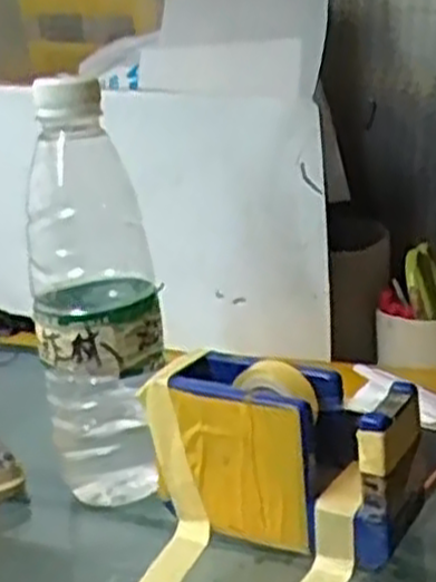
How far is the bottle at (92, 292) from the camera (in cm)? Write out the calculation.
Edge pixels: (71, 76), (116, 507)
Physical size: about 23.2 cm
Size in pixels = sqrt((116 - 71)^2 + (507 - 76)^2) = 433 px
Focal length: about 890 px
Depth = focal length * physical size / size in pixels = 890 * 23.2 / 433 = 47.7 cm
